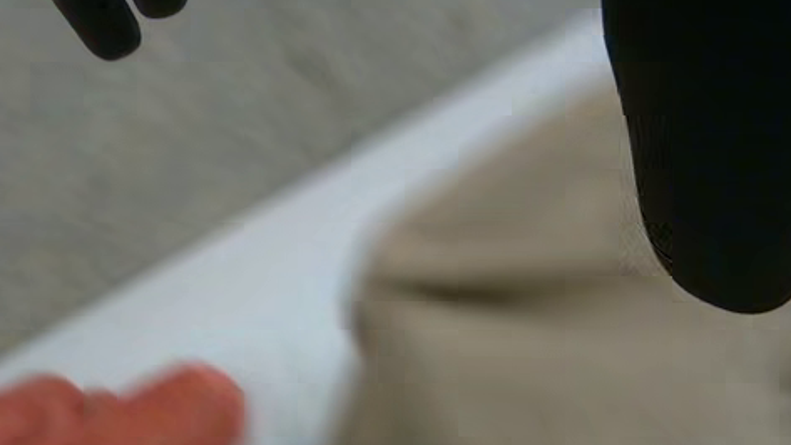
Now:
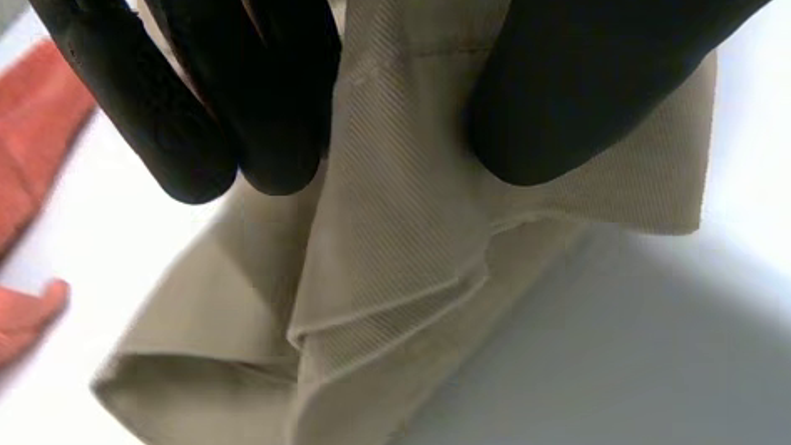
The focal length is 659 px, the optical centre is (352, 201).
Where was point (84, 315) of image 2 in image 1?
out of view
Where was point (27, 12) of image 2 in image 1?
[146, 280]
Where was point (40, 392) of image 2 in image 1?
out of view
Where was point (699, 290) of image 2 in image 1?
out of view
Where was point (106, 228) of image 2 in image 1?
out of view
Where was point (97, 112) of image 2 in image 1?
out of view
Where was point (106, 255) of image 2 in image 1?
out of view
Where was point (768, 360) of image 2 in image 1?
out of view
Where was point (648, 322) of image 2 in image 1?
out of view
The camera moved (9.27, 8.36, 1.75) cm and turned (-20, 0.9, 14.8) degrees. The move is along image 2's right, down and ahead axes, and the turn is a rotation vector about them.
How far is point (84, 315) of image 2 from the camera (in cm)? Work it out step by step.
Match in image 1: out of view, so can't triangulate
Estimated depth ≈ 26.3 cm
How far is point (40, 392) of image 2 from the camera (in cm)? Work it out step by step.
Match in image 1: out of view, so can't triangulate
Estimated depth ≈ 24.6 cm
